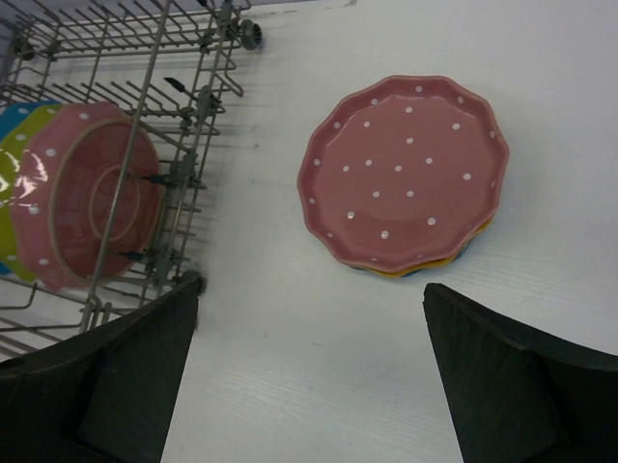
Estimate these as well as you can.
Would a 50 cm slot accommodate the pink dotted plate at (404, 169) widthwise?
yes
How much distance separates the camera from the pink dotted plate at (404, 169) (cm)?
roughly 35.1 cm
